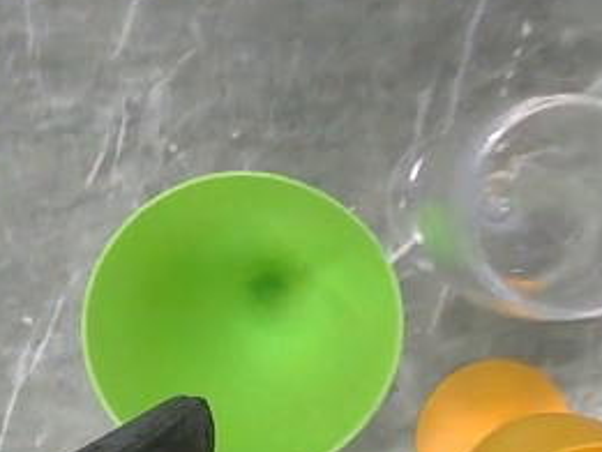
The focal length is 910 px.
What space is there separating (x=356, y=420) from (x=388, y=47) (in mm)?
204

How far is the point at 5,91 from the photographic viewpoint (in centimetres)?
40.5

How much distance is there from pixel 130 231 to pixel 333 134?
170mm

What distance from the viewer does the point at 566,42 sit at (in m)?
0.401

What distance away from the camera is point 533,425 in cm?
28.2

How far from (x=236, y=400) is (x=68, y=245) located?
0.141m

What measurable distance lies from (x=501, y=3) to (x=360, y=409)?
22.4 centimetres

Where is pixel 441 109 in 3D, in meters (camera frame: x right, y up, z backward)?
(0.063, 0.052, -0.403)

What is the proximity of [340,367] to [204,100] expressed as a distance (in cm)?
15.8

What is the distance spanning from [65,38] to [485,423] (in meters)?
0.240

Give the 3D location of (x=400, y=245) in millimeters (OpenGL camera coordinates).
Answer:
(45, -9, -406)

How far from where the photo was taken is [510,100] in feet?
1.319

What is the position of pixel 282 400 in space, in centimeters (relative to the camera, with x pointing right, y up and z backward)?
(-0.6, -5.7, -29.7)

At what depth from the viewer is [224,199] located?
26.5 cm

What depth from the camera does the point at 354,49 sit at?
403 mm

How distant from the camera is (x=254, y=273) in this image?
34.9 centimetres

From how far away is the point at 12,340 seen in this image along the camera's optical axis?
408 millimetres

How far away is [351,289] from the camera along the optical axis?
30.3 cm
